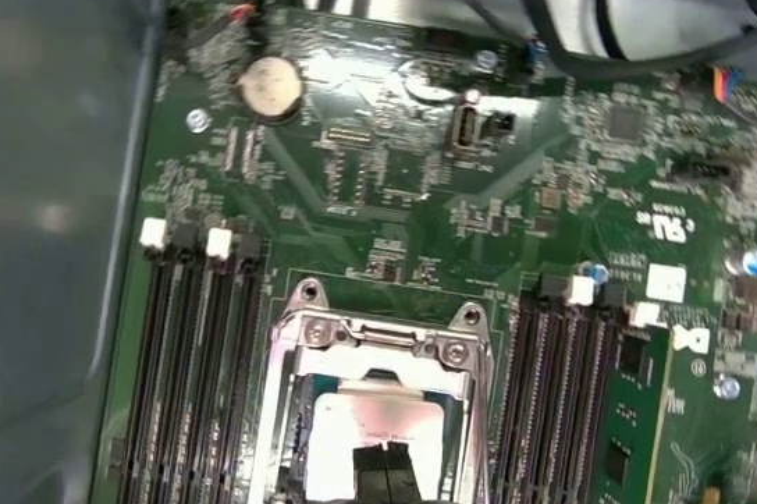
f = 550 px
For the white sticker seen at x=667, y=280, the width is 14 mm.
